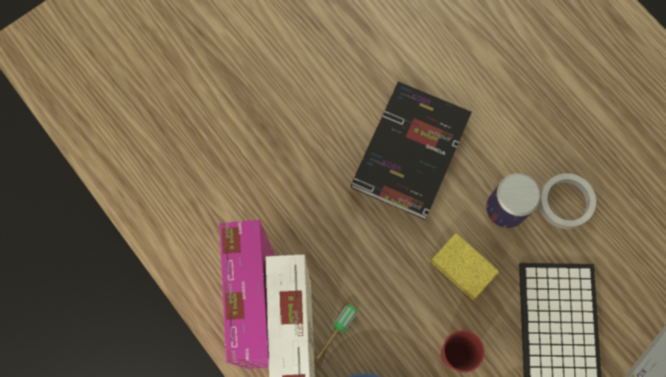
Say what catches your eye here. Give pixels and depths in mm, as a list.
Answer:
- box [245, 292]: 1124 mm
- book [411, 150]: 1454 mm

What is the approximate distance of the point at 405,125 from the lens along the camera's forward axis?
1.466 meters

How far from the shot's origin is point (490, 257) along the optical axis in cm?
143.2

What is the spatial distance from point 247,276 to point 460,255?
16.97 inches

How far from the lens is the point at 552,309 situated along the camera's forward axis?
4.568 ft

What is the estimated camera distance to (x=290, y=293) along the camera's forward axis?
1.125 meters

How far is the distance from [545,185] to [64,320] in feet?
4.082

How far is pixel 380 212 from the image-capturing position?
145.3 cm

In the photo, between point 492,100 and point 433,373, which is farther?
point 492,100

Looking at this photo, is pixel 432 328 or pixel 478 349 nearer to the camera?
pixel 478 349

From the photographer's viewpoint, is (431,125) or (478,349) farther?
(431,125)

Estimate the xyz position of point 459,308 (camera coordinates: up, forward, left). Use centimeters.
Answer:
(-21.0, 141.0, -22.2)

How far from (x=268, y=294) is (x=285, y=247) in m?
0.316

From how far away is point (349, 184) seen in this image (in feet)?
4.811

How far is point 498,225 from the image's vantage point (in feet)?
4.714

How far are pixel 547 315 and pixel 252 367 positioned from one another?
0.512 m

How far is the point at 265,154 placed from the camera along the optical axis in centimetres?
148.1

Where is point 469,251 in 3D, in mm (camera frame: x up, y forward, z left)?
(-110, 1395, -236)
